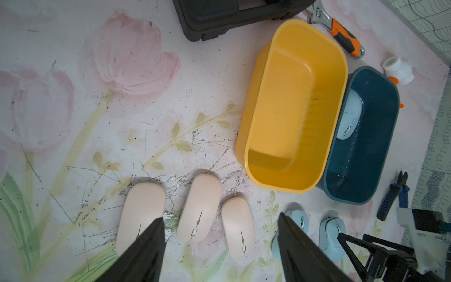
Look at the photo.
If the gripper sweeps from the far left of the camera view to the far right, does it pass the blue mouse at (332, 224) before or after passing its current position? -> After
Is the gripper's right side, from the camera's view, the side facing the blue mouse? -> Yes
